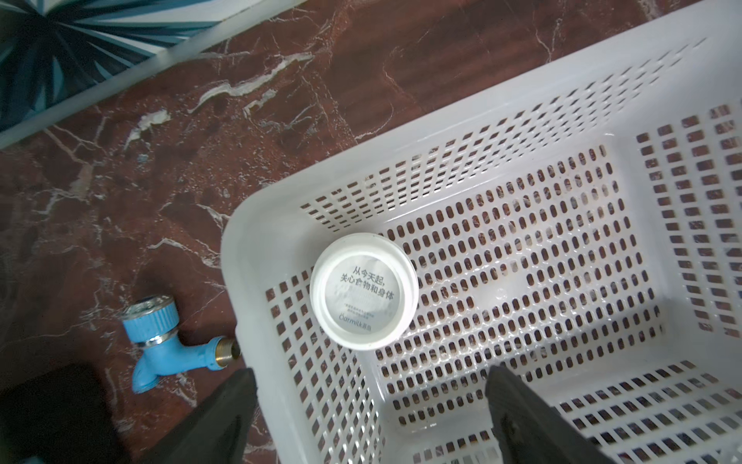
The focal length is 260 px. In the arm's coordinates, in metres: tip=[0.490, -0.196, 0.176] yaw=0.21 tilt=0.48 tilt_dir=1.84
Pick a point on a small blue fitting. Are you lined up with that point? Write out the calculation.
Small blue fitting: pixel (160, 345)
Where the gripper would land: (373, 314)
Offset right in the image ~ -0.194 m
Offset up in the image ~ -0.045 m
Image right, in the arm's axes = (cos(yaw), sin(yaw)) = (cos(0.21), sin(0.21)) = (0.978, 0.208)
Image up, in the arm's axes = (-sin(yaw), cos(yaw)) = (-0.208, 0.978)
Move = offset right * image right + offset up * image up = -0.194 * (0.978, 0.208) + (-0.045) * (-0.208, 0.978) = (-0.180, -0.084) m
Target = tip + move = (0.490, -0.196) + (-0.180, -0.084) = (0.310, -0.280) m
Distance to move = sqrt((-0.180)**2 + (-0.084)**2) = 0.199 m
Lined up (within 0.02 m)? 0.199 >= 0.02, so no
